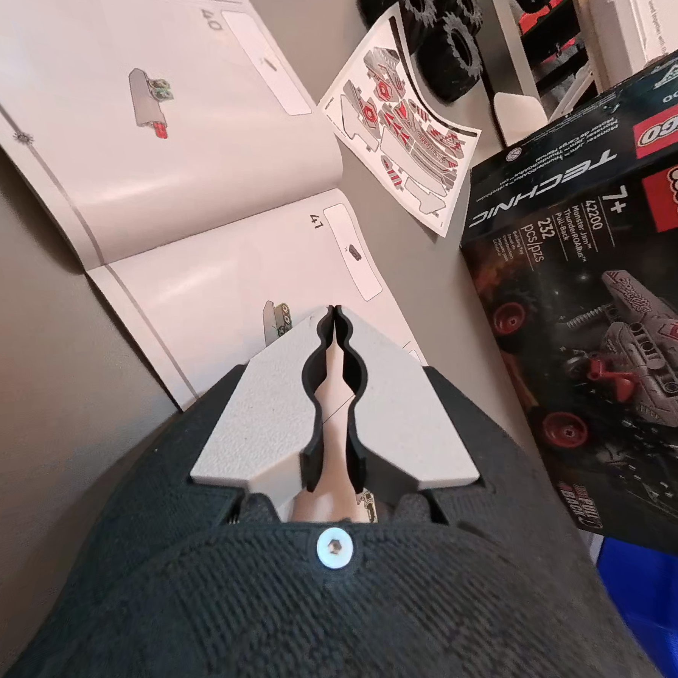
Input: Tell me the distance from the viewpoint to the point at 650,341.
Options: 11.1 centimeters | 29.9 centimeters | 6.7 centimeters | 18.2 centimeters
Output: 18.2 centimeters
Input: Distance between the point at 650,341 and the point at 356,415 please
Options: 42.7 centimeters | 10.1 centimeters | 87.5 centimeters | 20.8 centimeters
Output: 20.8 centimeters
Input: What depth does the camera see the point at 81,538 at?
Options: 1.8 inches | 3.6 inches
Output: 3.6 inches
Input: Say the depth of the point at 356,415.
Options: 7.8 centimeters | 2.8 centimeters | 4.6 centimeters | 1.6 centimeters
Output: 7.8 centimeters
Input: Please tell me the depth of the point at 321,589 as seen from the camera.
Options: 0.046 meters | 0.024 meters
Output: 0.046 meters
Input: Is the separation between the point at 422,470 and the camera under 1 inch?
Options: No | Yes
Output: No
